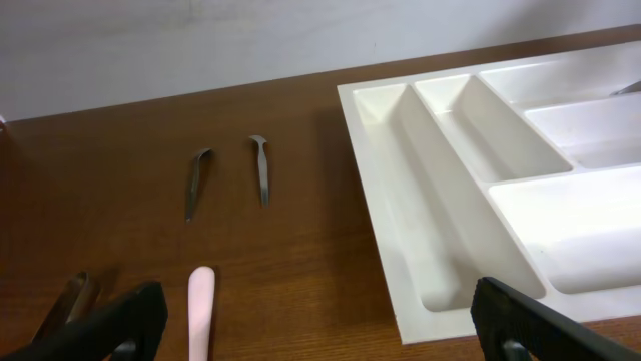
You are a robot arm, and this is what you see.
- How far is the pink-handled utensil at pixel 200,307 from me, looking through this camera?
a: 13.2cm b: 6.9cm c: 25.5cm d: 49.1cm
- c
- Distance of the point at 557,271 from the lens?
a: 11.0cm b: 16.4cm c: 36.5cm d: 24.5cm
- d
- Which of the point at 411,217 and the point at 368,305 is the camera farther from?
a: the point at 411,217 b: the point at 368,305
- a
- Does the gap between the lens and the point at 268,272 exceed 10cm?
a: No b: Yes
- b
